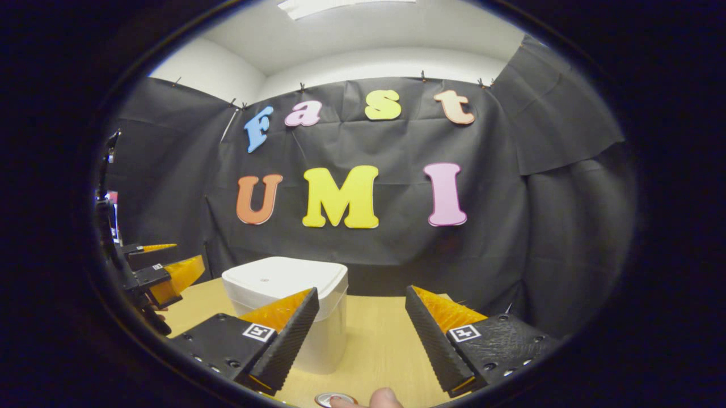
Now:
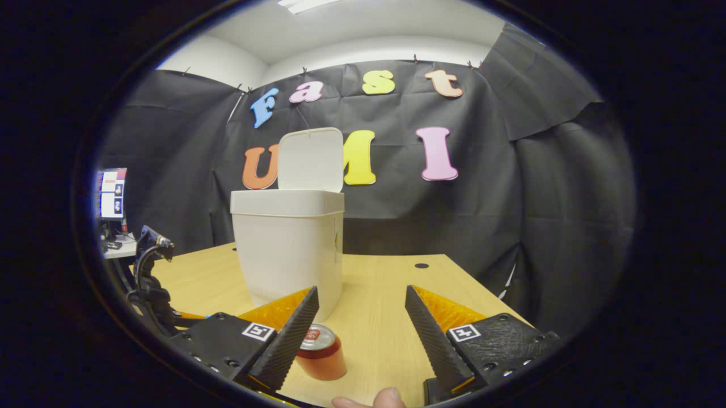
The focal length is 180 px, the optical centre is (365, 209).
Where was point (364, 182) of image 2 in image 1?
[367, 225]
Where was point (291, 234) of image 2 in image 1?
hidden
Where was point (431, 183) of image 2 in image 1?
[438, 229]
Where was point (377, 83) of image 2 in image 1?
[381, 105]
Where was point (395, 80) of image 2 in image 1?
[401, 103]
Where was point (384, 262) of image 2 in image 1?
[387, 309]
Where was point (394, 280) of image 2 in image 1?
[396, 329]
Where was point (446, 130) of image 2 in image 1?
[456, 167]
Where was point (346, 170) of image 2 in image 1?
[347, 211]
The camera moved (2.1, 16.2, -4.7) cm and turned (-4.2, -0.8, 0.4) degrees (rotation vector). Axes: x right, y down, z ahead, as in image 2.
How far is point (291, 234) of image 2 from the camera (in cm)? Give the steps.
Match in image 1: hidden, so can't triangulate
Depth ≈ 25.8 cm
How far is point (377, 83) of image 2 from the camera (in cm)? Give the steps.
Match in image 1: (381, 105)
Lens distortion: too large to triangulate
Depth ≈ 82.1 cm
